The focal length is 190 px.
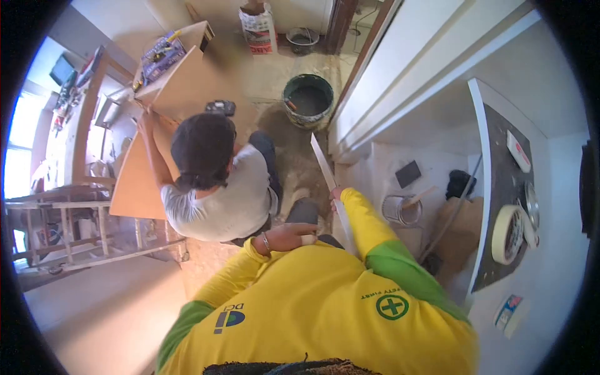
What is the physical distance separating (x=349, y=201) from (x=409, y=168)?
32.3 cm

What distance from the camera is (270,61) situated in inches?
57.64

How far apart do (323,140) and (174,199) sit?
107.3 cm

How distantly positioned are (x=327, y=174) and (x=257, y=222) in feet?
1.142

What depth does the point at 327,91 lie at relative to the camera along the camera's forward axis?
1.166 m

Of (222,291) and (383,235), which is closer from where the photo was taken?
(222,291)

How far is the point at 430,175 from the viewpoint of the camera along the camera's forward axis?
67.0 centimetres

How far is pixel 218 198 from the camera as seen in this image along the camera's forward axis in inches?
21.87

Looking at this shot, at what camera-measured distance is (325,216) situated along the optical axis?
1359 millimetres

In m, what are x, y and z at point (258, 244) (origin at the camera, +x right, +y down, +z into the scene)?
(-0.094, 0.122, 0.407)

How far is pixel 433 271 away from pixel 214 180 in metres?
0.868

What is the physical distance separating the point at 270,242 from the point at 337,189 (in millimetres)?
317

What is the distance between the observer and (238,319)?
0.591ft

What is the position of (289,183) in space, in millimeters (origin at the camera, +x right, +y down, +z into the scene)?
(-79, -35, 1336)

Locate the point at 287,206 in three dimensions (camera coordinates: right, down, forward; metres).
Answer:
(-0.096, 0.116, 1.321)

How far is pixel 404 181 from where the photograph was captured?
65.7 centimetres

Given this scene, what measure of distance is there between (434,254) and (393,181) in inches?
13.83

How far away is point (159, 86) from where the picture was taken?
653 mm

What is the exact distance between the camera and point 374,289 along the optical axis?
21.4 cm
